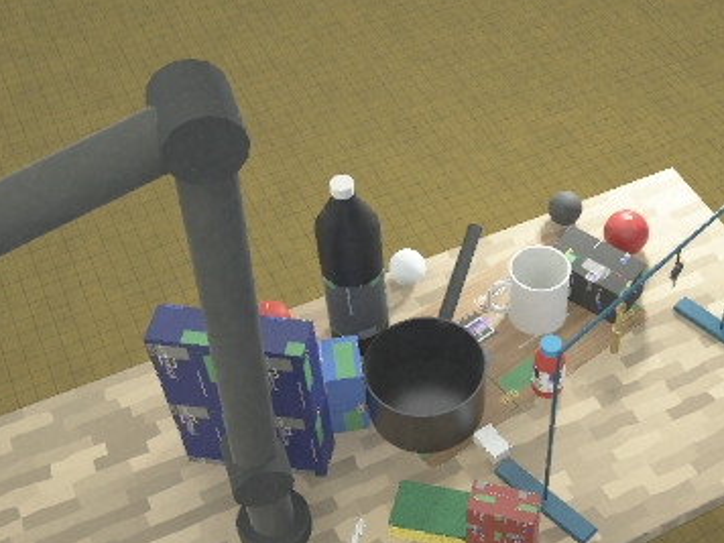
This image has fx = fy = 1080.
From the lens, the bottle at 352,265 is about 1.47 m away.
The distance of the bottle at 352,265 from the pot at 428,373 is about 0.22 m.
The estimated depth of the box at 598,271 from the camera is 1.60 m.
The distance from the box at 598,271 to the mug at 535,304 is 0.12 m.
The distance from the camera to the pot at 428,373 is 1.58 m.
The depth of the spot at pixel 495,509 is 1.24 m.
